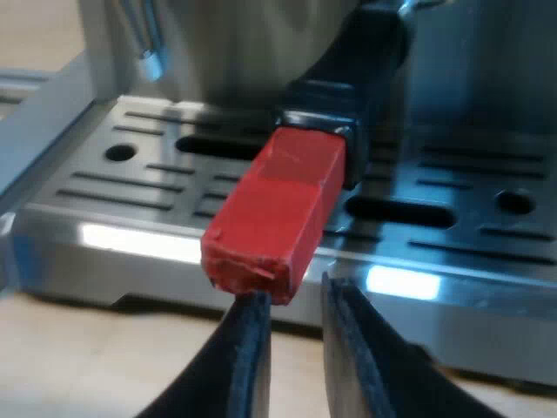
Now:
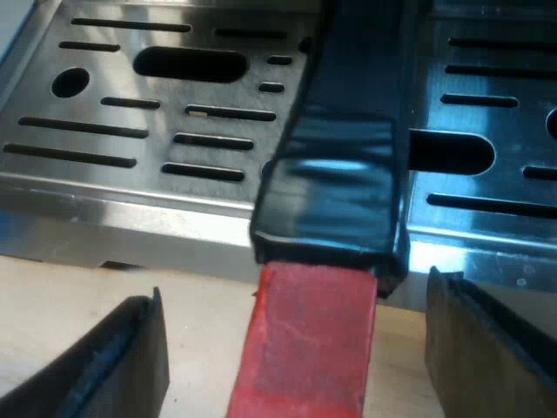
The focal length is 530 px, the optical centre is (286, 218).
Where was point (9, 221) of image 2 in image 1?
[51, 247]
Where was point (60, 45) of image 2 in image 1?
[114, 128]
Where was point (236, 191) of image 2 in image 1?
hidden
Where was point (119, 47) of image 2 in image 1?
[164, 132]
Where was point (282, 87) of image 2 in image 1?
hidden
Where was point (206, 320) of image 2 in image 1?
hidden
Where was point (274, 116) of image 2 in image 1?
hidden
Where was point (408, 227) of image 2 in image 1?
[392, 261]
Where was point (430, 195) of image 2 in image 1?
[409, 241]
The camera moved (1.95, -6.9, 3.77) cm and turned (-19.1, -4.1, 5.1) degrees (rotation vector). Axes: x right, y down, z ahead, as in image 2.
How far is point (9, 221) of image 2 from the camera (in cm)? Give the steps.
Same point in image 1: (51, 247)
Lens distortion: small
Without the rotation = (51, 247) rotated by (19.1, 4.1, -5.1) degrees = (84, 88)
Disparity in y = 88 − 221 = -133 px
Pixels from centre = 88 − 218 = -130 px
Depth = (focal length × move down − pixels from centre × move ahead) ÷ disparity = (530 × (-6.9) − (-130) × 3.77) ÷ (-133) = (-3657 − (-490.1)) ÷ (-133) = -3166.9 ÷ (-133) = 23.8 cm
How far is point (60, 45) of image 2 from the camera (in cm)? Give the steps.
Same point in image 1: (114, 128)
Lens distortion: small
Without the rotation = (114, 128) rotated by (19.1, 4.1, -5.1) degrees = (122, -51)
Disparity in y = -51 − 45 = -96 px
Pixels from centre = -51 − 218 = -269 px
Depth = (focal length × move down − pixels from centre × move ahead) ÷ disparity = (530 × (-6.9) − (-269) × 3.77) ÷ (-96) = (-3657 − (-1014.13)) ÷ (-96) = -2642.87 ÷ (-96) = 27.5 cm
